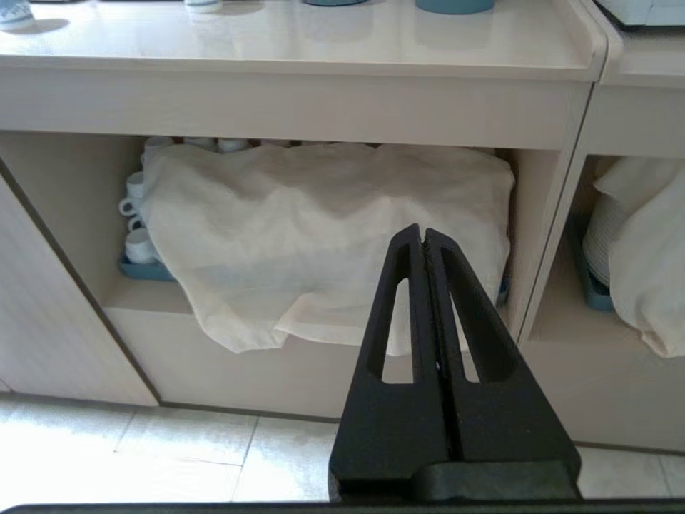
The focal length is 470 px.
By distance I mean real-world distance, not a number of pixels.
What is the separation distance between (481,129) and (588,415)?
72.6 centimetres

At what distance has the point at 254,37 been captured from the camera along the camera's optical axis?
62.3 centimetres

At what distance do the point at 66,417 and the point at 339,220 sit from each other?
0.943 m

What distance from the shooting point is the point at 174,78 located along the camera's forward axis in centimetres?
59.6

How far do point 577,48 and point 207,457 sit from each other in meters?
1.119

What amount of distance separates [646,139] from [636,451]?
0.848m

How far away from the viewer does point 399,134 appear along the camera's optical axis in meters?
0.592

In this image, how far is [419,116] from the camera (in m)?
0.568

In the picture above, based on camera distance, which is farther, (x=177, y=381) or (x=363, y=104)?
(x=177, y=381)

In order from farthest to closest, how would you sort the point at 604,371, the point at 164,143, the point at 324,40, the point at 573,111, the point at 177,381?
the point at 177,381, the point at 164,143, the point at 604,371, the point at 324,40, the point at 573,111

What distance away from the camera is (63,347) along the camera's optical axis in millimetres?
1078

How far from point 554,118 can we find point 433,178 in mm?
316

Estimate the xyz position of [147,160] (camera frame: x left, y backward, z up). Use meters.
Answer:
(0.395, -0.990, 0.197)

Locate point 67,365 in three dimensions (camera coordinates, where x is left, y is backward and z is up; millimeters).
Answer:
(638, -1139, -255)

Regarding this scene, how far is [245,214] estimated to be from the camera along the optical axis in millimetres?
896

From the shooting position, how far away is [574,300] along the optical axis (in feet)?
2.889

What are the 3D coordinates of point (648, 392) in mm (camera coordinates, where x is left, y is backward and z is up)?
(-607, -862, -268)

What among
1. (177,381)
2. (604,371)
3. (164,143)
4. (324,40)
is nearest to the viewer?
(324,40)

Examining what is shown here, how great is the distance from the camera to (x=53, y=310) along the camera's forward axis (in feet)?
3.232

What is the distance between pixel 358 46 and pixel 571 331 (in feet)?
2.051

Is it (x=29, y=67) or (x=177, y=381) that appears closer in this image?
(x=29, y=67)

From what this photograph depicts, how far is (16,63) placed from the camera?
624 millimetres

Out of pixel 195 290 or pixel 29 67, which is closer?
pixel 29 67
